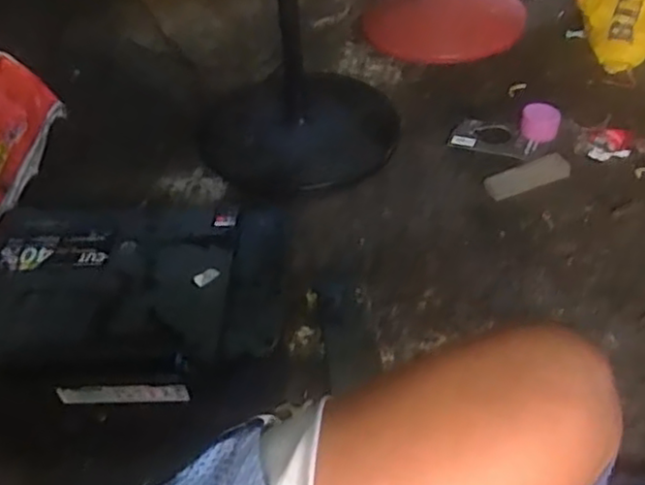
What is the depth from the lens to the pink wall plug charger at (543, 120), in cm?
130.7
